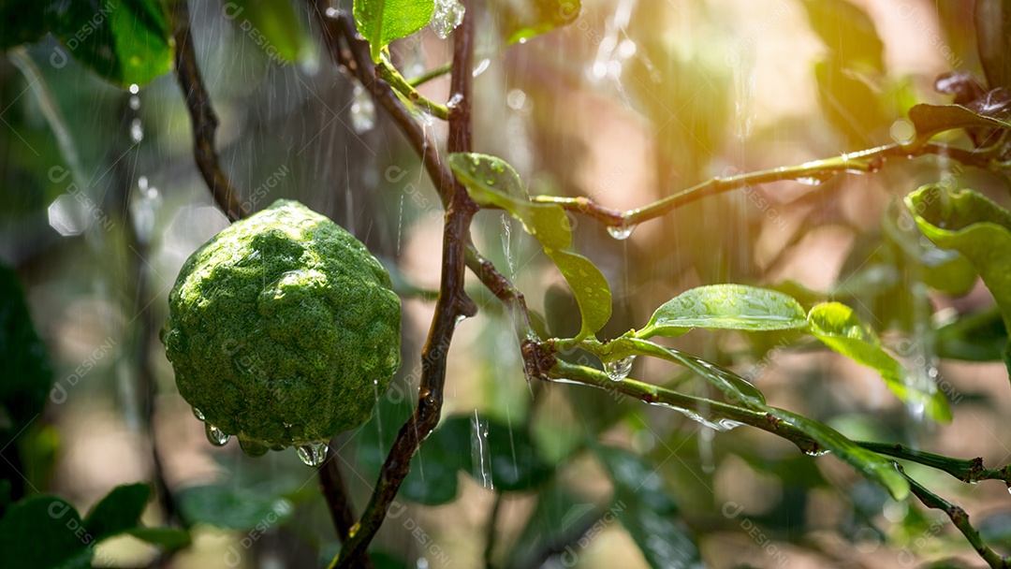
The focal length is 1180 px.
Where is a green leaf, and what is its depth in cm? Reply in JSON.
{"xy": [542, 227], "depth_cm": 25.8}
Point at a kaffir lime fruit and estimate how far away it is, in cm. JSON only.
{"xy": [282, 331], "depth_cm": 27.6}
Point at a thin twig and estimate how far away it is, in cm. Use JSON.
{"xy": [771, 175], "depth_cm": 31.5}
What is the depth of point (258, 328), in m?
0.277
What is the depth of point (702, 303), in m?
0.280
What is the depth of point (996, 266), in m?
0.313
